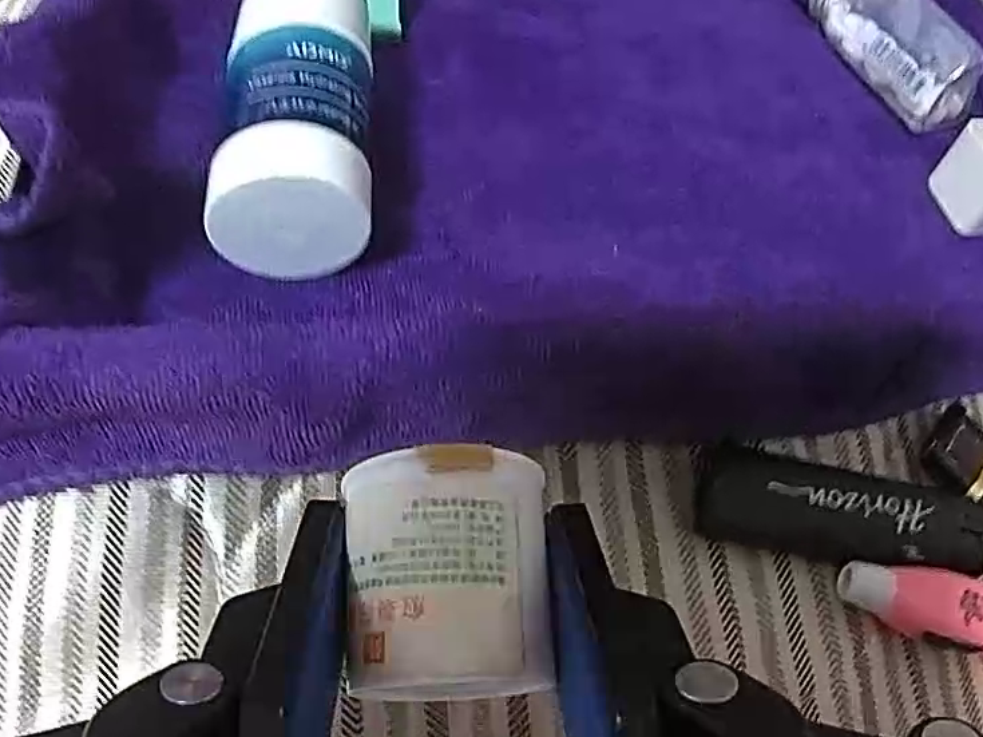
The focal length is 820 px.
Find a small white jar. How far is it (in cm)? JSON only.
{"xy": [289, 195], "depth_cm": 16.2}
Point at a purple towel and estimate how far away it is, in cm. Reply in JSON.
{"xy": [653, 220], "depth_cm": 21.0}
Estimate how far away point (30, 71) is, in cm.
16.0
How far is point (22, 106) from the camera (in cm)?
14.4
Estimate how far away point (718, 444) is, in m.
0.17
